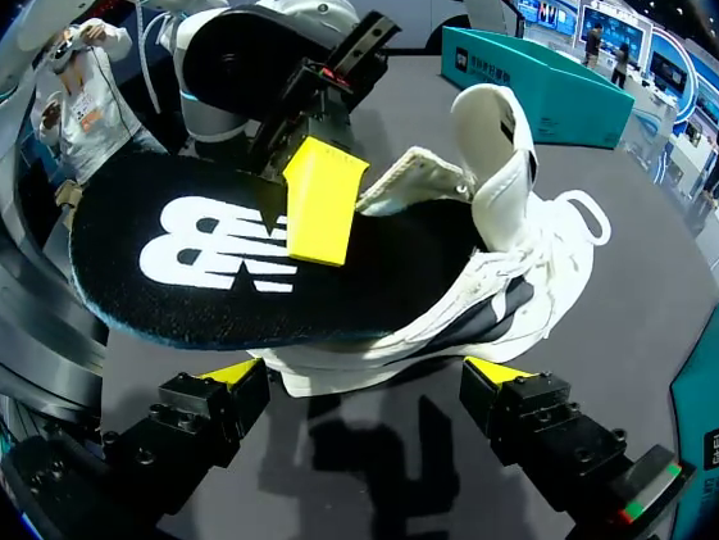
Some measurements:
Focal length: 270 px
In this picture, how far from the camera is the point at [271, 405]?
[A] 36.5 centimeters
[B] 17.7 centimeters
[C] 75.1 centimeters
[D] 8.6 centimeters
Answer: B
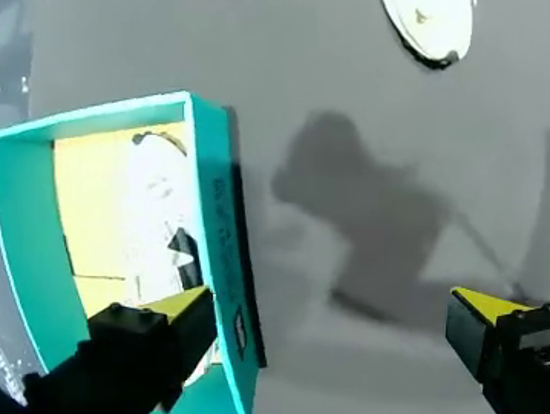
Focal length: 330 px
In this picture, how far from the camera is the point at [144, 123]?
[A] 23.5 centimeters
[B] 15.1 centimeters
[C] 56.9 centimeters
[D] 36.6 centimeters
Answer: D
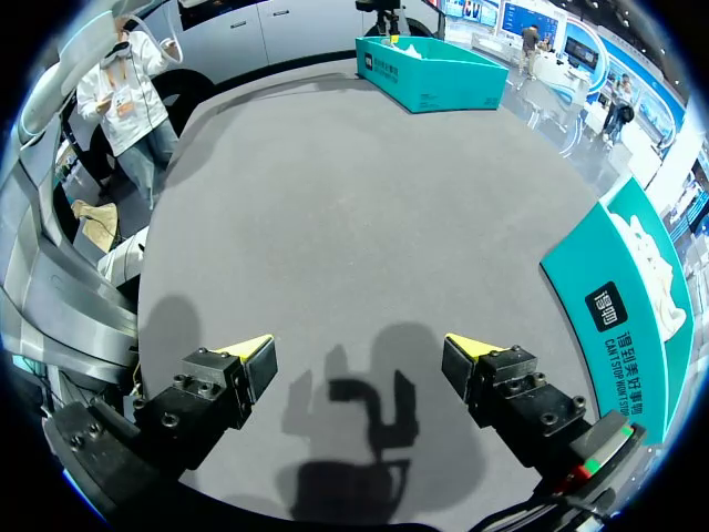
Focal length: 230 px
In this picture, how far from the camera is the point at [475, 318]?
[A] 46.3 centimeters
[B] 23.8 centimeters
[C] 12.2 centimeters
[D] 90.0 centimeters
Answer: B
